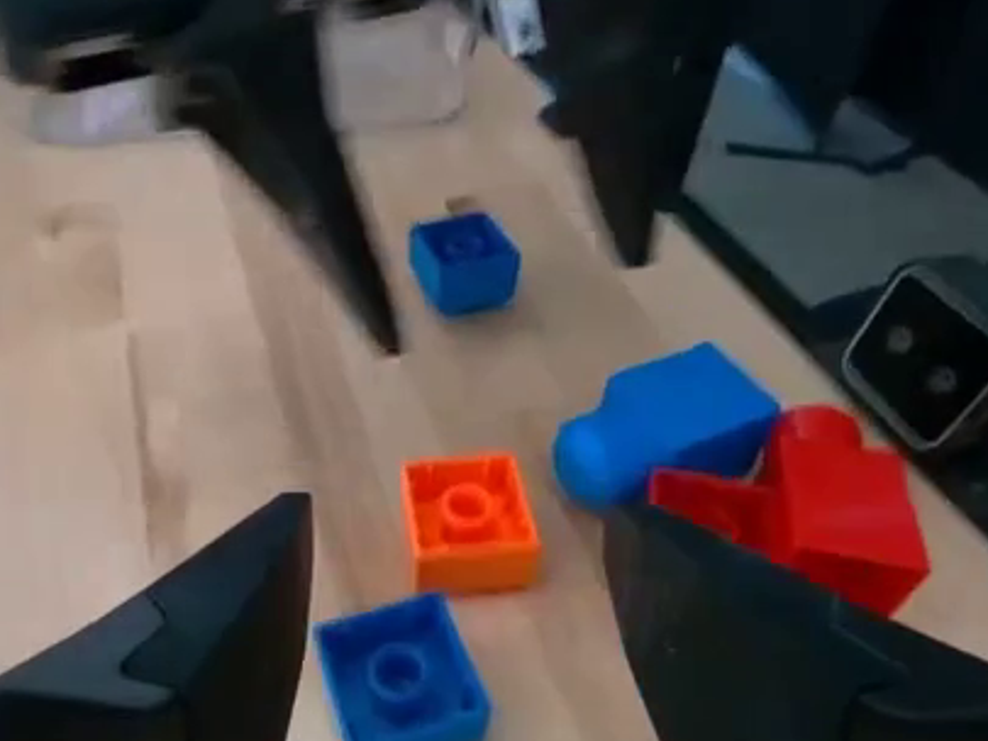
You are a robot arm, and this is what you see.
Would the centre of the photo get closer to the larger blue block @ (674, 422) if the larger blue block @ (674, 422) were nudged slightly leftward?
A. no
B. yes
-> B
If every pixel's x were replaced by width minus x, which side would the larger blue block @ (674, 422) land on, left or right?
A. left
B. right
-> A
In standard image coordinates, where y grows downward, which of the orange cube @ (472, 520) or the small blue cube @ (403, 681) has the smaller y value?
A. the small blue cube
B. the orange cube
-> B
